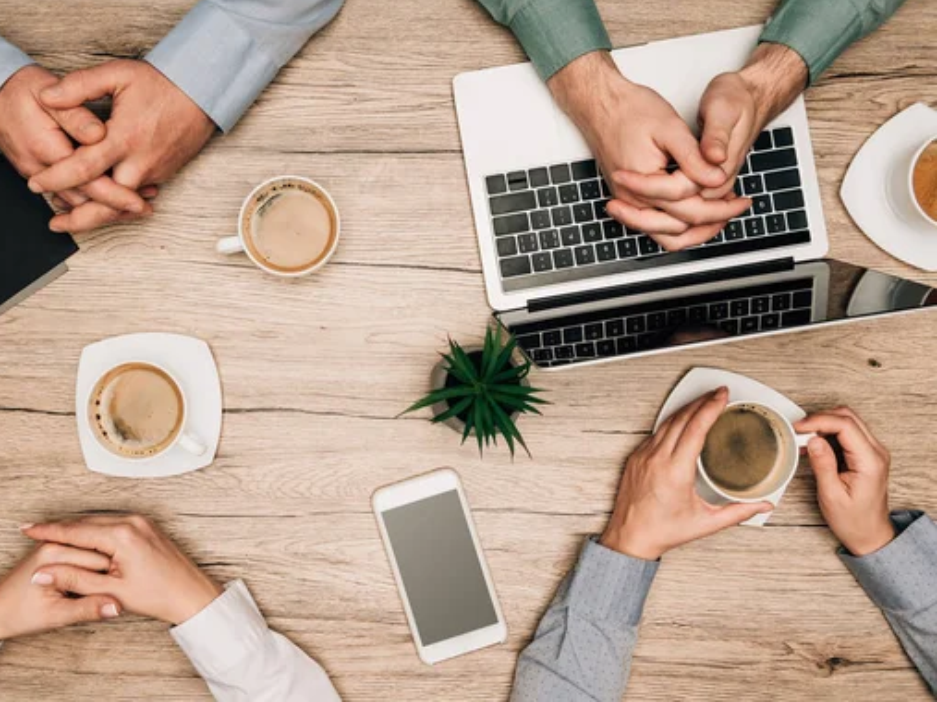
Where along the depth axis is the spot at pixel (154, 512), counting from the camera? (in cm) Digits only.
89.1
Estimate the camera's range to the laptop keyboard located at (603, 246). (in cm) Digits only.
85.8
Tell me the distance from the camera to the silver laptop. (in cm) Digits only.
85.7
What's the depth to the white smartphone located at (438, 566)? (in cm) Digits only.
88.3
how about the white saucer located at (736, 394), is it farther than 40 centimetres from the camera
yes
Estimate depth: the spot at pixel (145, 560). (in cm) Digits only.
86.0
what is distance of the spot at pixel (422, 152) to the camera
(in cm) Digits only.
88.9
